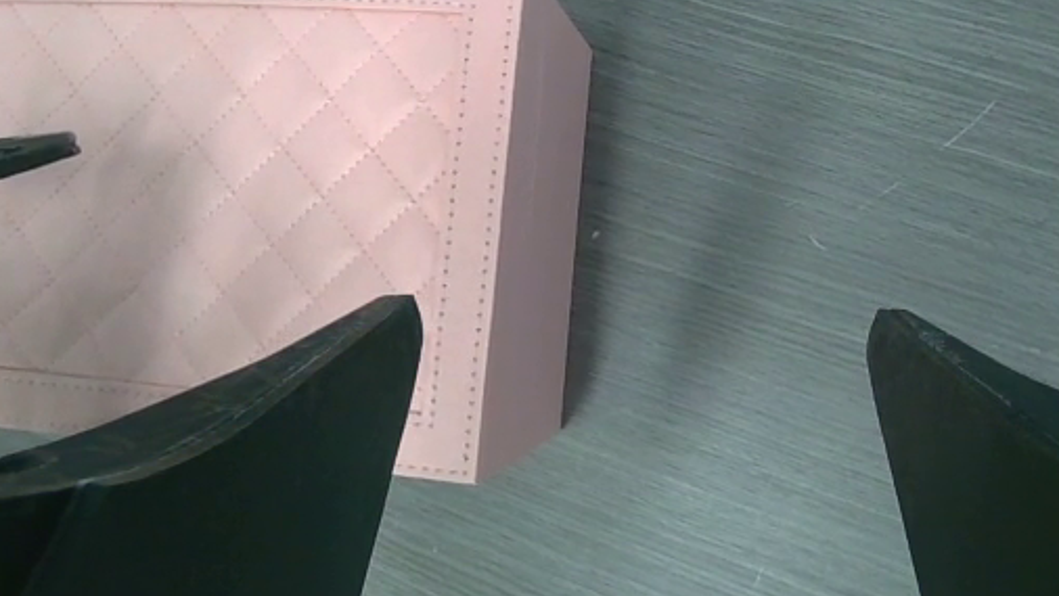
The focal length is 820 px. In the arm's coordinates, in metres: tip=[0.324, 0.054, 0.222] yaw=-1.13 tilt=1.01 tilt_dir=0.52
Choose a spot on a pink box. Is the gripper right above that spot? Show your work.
Pink box: pixel (319, 134)
Going straight down, the gripper lands at: (712, 330)
Gap right in the image ≈ -0.124 m
Gap up in the image ≈ 0.064 m
Image right, in the arm's axes = (cos(yaw), sin(yaw)) = (cos(-1.13), sin(-1.13)) = (0.427, -0.904)
Image up, in the arm's axes = (-sin(yaw), cos(yaw)) = (0.904, 0.427)
Move = gap right * image right + gap up * image up = -0.124 * (0.427, -0.904) + 0.064 * (0.904, 0.427) = (0.005, 0.139) m
Target = tip + move = (0.324, 0.054) + (0.005, 0.139) = (0.329, 0.193) m
Distance to move = sqrt(0.005^2 + 0.139^2) = 0.139 m
Lined up (within 0.02 m)? 0.139 >= 0.02, so no
